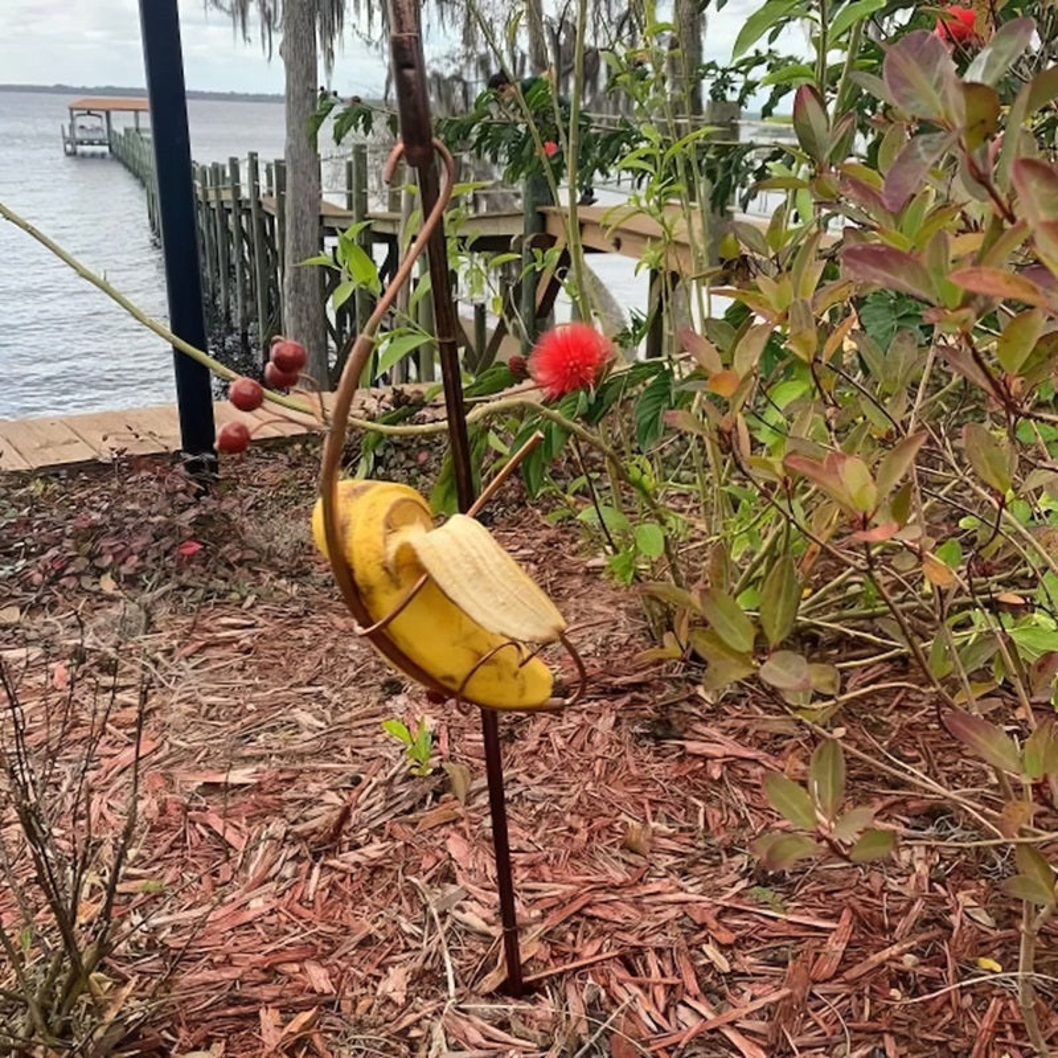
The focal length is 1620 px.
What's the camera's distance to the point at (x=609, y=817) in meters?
1.387 m.
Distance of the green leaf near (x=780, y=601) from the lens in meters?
0.998 m.
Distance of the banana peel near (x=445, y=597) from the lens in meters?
0.862 m.
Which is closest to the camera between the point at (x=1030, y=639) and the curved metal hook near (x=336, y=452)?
The curved metal hook near (x=336, y=452).
